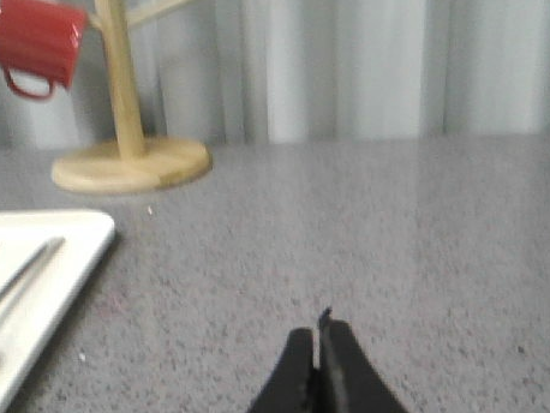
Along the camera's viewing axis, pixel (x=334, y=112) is 680 mm out.
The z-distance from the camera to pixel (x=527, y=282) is 356 mm.
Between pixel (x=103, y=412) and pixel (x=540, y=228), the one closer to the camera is pixel (x=103, y=412).
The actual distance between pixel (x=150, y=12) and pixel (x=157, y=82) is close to 113 mm.
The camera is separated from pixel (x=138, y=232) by 457 mm.
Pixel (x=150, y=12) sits 560 mm from the camera.
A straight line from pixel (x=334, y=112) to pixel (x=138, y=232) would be 309 mm long.
